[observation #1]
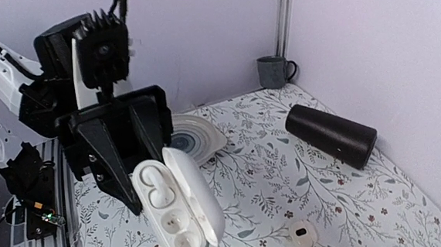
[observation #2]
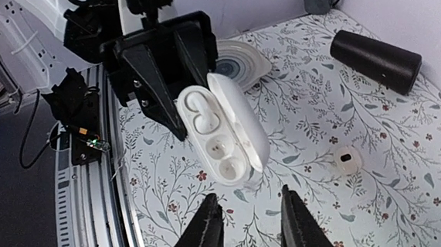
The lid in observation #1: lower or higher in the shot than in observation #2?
lower
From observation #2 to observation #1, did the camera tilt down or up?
up
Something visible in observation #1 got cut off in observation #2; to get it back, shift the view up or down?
up
